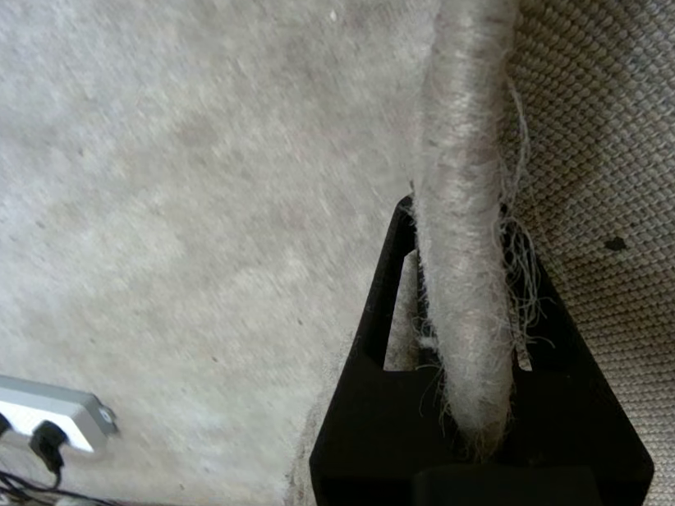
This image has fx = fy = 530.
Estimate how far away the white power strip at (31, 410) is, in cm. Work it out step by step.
Real size ≈ 5.7 cm
Endpoints: (25, 435), (38, 383)
Size in the image = √((38 - 25)² + (435 - 383)²) = 54 px
Depth = focal length · real size / size in the image = 530 · 5.7 / 54 = 55.9 cm
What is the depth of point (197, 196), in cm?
34.1
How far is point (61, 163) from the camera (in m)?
0.36
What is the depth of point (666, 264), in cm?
20.4
